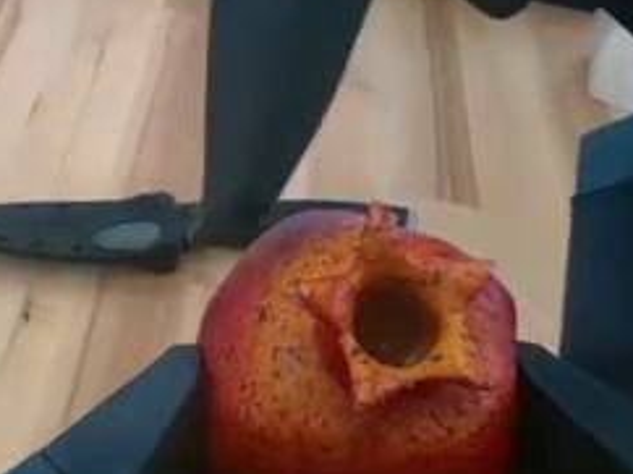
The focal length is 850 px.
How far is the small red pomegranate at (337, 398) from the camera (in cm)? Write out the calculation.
Actual size ~ 3.4 cm
Edge pixels: (209, 402), (515, 393)
Size in pixels = sqrt((515 - 209)**2 + (402 - 393)**2) = 306 px
Distance = focal length * actual size / size in pixels = 850 * 3.4 / 306 = 9.4 cm
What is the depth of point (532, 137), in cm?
46.1
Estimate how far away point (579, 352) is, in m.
0.13
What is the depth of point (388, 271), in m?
0.10
